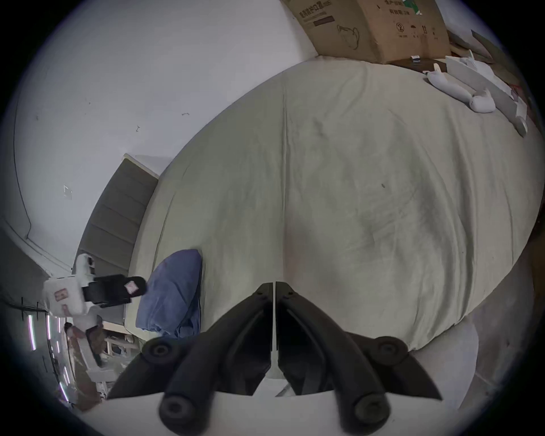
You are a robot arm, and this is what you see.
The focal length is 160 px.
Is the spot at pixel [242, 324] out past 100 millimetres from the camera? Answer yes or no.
no
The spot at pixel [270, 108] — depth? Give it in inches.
~17.1 inches
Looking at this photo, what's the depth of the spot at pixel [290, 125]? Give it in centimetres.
~32.3 centimetres
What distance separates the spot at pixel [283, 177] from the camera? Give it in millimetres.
~258 millimetres
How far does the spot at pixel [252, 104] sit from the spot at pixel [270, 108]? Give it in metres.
~0.192 metres
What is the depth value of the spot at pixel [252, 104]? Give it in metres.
~0.561 metres
